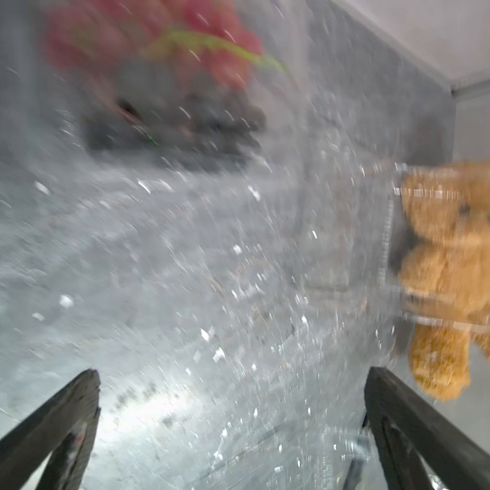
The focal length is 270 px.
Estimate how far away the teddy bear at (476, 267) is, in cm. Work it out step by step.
Physical size ≈ 27.7 cm
Endpoints: (463, 161), (488, 361)
Apparent size = √((488 − 463)² + (361 − 161)²) = 202 px
Depth = focal length × physical size / apparent size = 270 × 27.7 / 202 = 37.0 cm
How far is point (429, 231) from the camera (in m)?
0.390
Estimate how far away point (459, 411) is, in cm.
55.3
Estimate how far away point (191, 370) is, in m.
0.232
